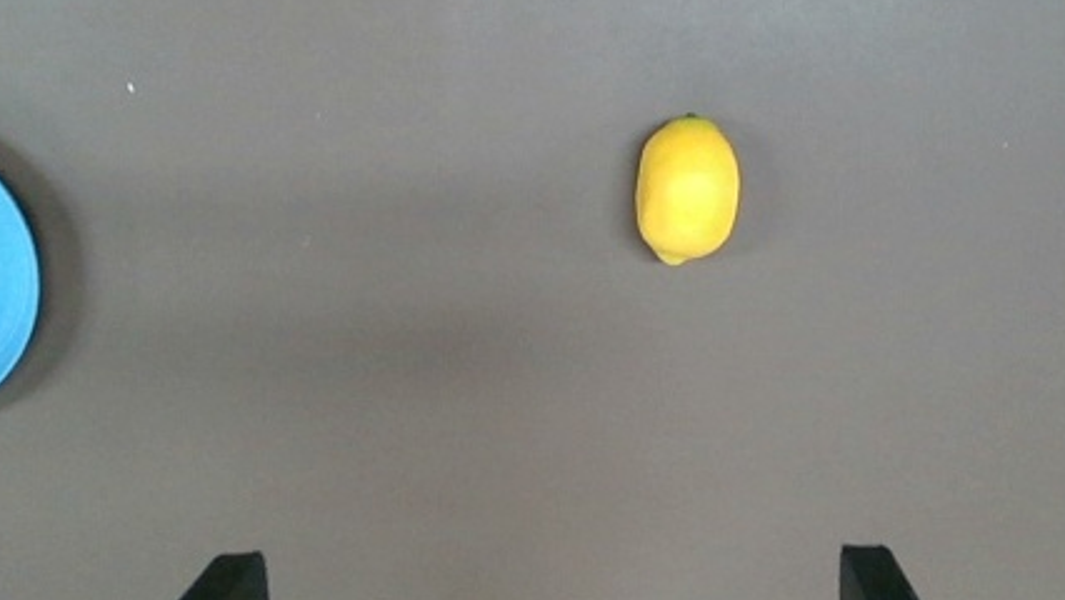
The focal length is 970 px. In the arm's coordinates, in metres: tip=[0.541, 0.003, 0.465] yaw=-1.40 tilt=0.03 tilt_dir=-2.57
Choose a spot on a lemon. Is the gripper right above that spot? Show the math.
Lemon: at (688, 186)
Spot straight below the gripper: (587, 206)
Error right in the picture ≈ 0.059 m
Error up in the picture ≈ 0.019 m
Picture right, in the arm's axes = (cos(yaw), sin(yaw)) = (cos(-1.40), sin(-1.40)) = (0.170, -0.985)
Picture up, in the arm's axes = (-sin(yaw), cos(yaw)) = (0.985, 0.170)
Move = error right × picture right + error up × picture up = 0.059 × (0.170, -0.985) + 0.019 × (0.985, 0.170) = (0.029, -0.055) m
Target = tip + move = (0.541, 0.003) + (0.029, -0.055) = (0.570, -0.052) m
Distance to move = √(0.029² + (-0.055)²) = 0.062 m
Lined up (within 0.02 m)? 0.062 ≥ 0.02, so no
